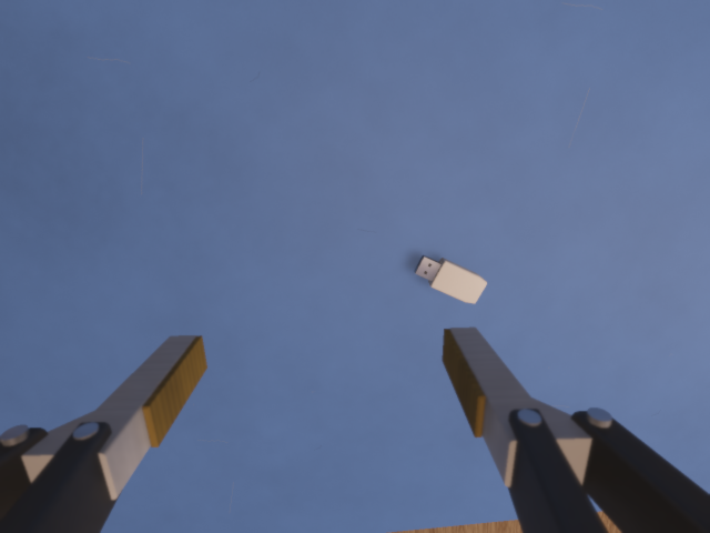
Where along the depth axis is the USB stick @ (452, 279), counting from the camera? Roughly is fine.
I'd say 23 centimeters.
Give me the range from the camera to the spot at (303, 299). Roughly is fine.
Roughly 24 centimeters.
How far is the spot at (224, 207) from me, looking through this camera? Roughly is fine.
It's roughly 22 centimeters from the lens.
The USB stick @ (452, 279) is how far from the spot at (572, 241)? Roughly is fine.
About 8 centimeters apart.
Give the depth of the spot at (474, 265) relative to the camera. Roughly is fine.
The spot at (474, 265) sits about 24 centimeters away.
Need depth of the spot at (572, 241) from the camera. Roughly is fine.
24 centimeters.
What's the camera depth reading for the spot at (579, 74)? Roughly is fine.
It's about 21 centimeters away.
